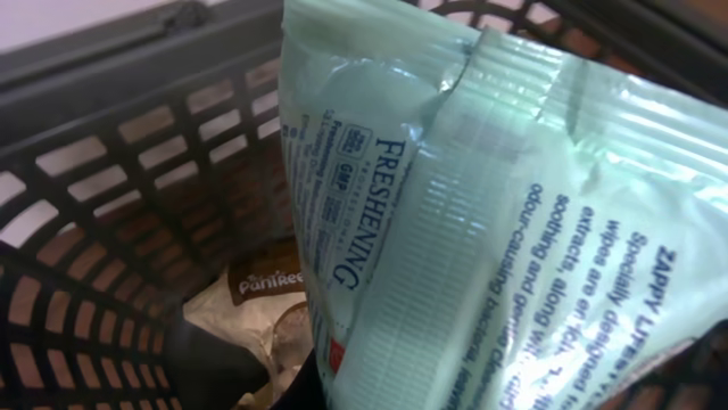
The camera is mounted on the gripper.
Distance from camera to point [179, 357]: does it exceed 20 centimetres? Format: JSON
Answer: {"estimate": true}
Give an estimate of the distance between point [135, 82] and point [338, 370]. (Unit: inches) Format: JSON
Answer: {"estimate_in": 7}
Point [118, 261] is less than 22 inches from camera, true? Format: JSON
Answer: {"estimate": true}
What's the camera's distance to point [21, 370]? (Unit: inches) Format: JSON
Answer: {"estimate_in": 7}
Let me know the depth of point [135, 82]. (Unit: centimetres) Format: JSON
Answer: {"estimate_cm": 17}
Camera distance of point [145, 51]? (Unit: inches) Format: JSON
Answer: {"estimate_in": 6}
